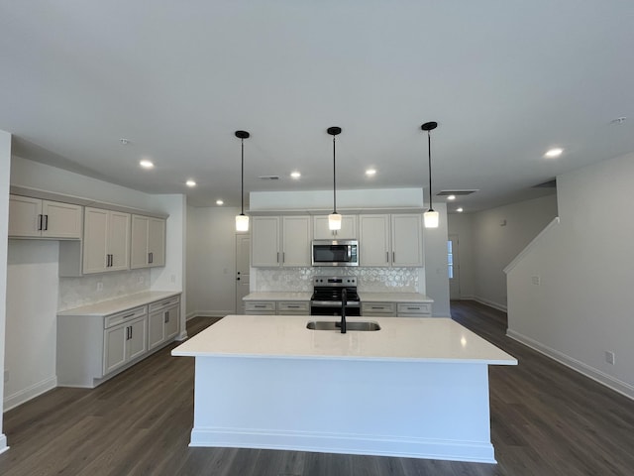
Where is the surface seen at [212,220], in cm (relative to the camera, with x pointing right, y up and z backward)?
(-249, 41, -659)

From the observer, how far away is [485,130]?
2.39 metres

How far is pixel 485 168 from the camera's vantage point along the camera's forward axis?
11.5 feet

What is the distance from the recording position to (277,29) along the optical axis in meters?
1.29

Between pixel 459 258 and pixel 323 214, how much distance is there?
19.0ft

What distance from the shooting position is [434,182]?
4.23m

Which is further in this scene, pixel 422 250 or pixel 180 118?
pixel 422 250

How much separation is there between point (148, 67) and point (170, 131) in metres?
0.89

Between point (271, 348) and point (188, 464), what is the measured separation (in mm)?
1065

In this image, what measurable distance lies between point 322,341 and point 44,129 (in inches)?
115

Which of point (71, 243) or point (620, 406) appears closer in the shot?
point (620, 406)

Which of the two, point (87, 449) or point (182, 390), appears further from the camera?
point (182, 390)

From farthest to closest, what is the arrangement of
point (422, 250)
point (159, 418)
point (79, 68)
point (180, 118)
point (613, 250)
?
point (422, 250) > point (613, 250) > point (159, 418) > point (180, 118) > point (79, 68)

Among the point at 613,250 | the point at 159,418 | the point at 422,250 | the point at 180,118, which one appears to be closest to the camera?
the point at 180,118

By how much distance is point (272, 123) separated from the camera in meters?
2.25

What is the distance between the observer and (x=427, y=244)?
6340mm

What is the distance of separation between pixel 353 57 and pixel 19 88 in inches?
82.2

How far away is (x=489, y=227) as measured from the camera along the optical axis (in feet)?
24.6

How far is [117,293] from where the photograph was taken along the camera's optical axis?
427 cm

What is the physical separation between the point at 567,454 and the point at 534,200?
533 centimetres

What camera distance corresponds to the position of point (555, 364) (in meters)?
3.80

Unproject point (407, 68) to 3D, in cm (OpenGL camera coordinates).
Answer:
(52, 96, -158)

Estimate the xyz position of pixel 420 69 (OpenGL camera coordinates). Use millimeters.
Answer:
(592, 960, -1584)
